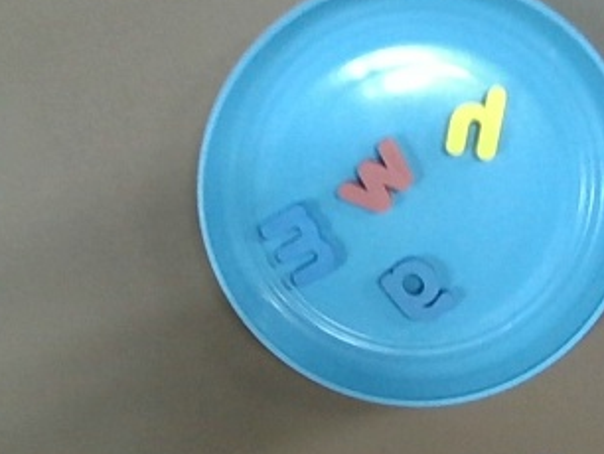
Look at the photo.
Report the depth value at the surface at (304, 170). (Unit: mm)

360 mm

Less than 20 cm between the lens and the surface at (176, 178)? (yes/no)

No

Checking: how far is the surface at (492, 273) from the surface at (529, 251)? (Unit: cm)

2.0 cm

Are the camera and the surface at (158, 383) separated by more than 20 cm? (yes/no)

Yes

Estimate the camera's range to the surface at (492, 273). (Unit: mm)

360 mm

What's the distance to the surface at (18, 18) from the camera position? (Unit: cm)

36.1 cm

